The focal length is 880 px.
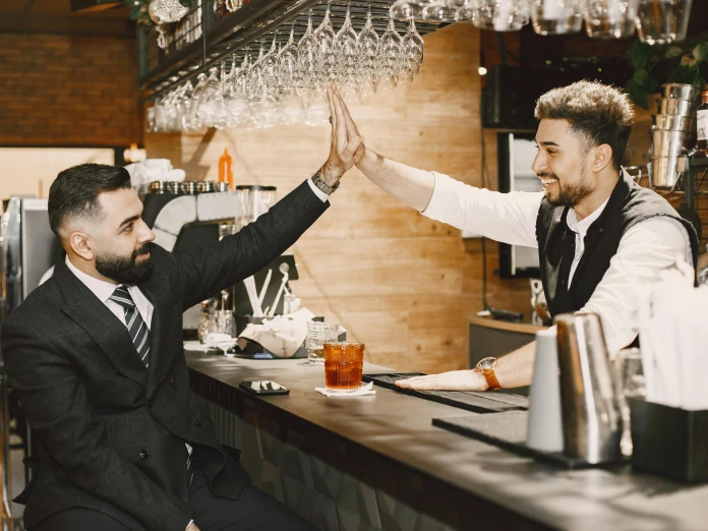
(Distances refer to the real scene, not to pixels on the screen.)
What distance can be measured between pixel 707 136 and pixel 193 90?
2.26m

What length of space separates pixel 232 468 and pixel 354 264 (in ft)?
8.91

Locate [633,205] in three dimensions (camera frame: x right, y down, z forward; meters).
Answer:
(0.76, -0.16, 2.42)

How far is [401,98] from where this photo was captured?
5.25 metres

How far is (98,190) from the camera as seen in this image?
96.6 inches

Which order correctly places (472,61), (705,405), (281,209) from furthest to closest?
1. (472,61)
2. (281,209)
3. (705,405)

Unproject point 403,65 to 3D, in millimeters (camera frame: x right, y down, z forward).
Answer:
(158, -640, 2823)

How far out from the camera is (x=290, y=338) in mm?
3198

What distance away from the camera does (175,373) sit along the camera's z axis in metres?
2.55

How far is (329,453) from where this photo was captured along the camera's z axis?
93.3 inches

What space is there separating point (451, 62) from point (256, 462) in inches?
128

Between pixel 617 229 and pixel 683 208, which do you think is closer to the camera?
pixel 617 229

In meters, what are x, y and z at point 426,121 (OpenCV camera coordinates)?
(0.44, -0.87, 5.31)

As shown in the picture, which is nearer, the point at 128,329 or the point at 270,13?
the point at 128,329

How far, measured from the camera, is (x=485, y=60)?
20.0 ft

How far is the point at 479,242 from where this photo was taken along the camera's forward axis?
18.0 feet

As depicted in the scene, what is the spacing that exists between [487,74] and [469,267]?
3.86 ft

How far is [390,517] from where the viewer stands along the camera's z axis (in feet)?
6.77

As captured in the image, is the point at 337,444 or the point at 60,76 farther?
the point at 60,76

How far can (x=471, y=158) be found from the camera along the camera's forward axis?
17.9 feet

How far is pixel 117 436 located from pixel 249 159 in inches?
106

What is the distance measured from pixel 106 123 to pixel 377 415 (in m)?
7.05

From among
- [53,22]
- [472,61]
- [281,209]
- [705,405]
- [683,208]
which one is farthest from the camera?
[53,22]
